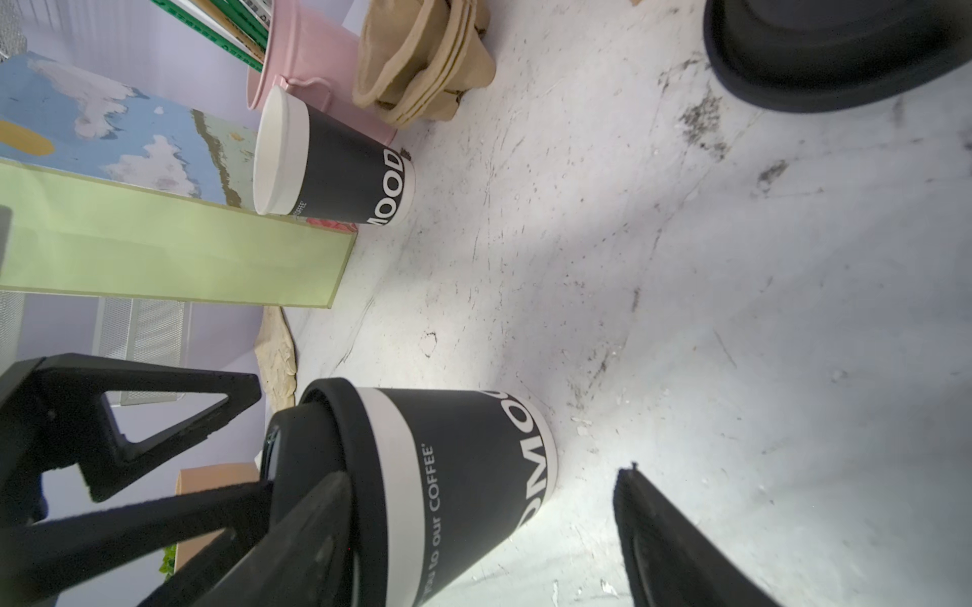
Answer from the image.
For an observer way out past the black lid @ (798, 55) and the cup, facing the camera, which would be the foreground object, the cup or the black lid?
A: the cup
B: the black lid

A

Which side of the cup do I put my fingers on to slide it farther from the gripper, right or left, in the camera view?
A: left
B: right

B

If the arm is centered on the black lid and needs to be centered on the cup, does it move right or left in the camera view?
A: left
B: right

A

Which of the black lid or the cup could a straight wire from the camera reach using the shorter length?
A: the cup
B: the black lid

B

